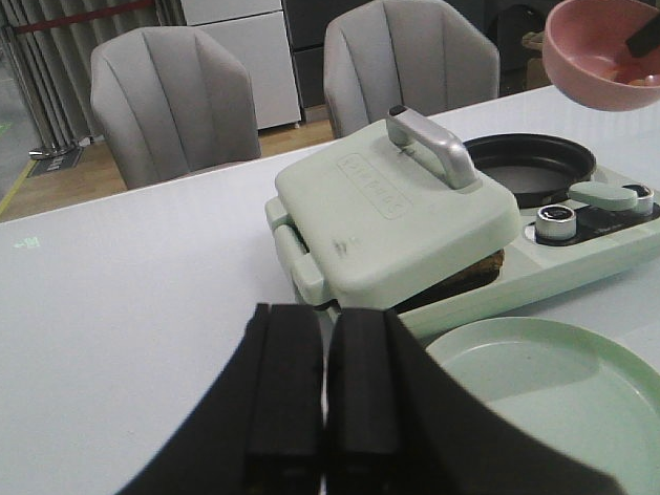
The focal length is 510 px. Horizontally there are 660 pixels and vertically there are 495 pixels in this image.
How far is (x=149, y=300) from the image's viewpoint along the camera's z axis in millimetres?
583

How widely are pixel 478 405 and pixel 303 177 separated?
1.588 feet

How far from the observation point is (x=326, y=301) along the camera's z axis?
1.400ft

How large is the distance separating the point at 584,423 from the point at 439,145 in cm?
23.3

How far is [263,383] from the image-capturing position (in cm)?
8.7

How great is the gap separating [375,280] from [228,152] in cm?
143.8

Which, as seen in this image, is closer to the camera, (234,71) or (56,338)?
(56,338)

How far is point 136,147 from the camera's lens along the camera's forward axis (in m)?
1.554

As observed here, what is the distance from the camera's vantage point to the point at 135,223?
2.486ft

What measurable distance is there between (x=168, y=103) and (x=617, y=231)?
1484mm

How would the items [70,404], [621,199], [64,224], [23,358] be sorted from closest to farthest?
[621,199]
[70,404]
[23,358]
[64,224]

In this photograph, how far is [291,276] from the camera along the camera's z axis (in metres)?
0.469

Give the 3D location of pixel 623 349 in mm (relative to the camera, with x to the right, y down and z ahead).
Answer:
(220, 76, 393)

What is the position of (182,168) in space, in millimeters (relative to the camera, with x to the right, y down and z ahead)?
(-496, -266, 1717)

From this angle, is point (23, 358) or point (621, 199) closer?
point (621, 199)

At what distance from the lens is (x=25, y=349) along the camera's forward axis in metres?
0.538

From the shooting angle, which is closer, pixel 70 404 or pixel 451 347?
pixel 451 347

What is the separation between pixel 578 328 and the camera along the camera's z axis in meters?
0.417

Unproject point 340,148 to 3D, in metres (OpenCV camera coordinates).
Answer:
(0.012, -0.111, 0.569)

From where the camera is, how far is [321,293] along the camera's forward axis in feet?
1.388

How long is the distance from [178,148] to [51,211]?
2.945ft

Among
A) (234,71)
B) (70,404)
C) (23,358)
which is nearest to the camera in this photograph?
(70,404)
